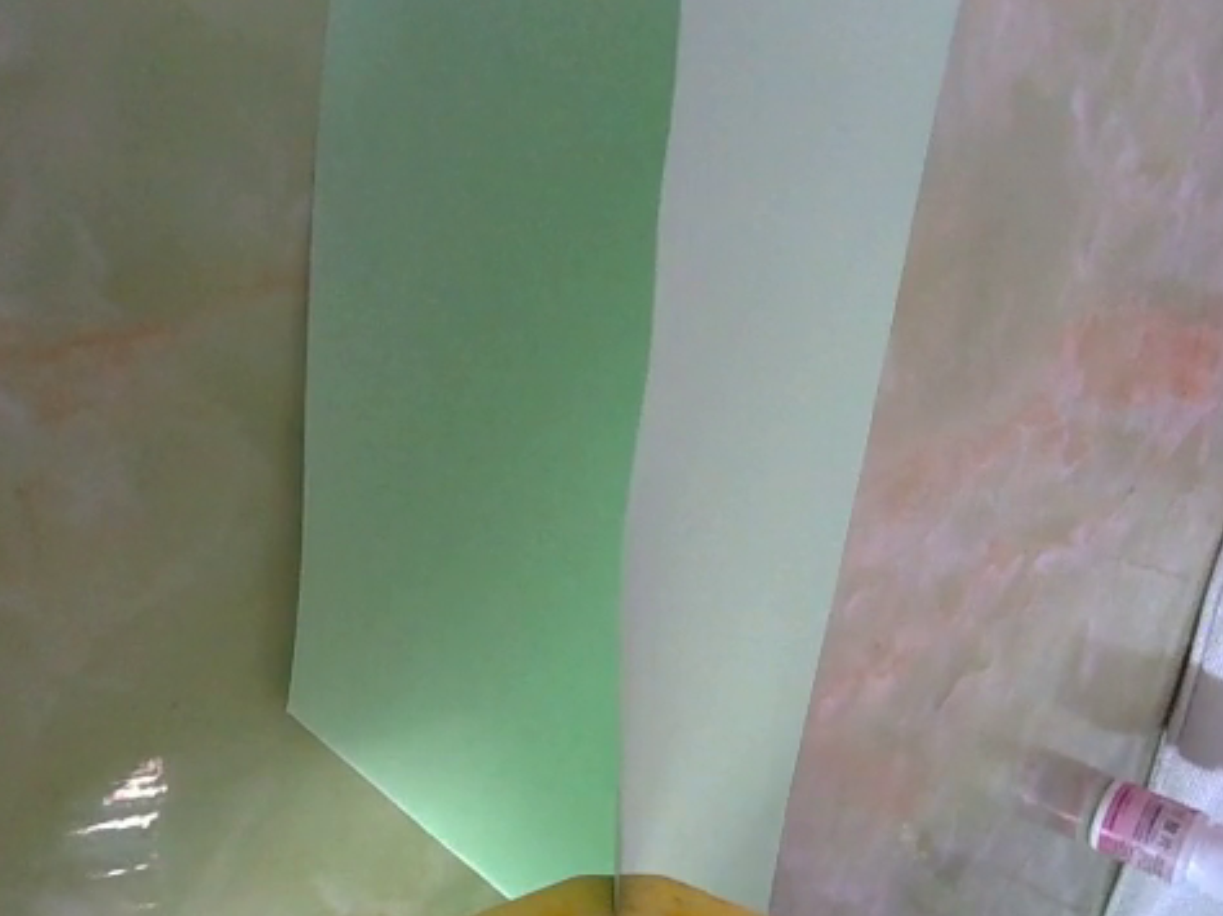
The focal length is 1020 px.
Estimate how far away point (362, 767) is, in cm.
10.3
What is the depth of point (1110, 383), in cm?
26.0
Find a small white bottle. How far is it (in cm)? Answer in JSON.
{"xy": [1167, 839], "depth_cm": 36.0}
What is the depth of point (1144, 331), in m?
0.267
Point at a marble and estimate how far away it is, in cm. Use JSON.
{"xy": [1175, 169], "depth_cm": 25.1}
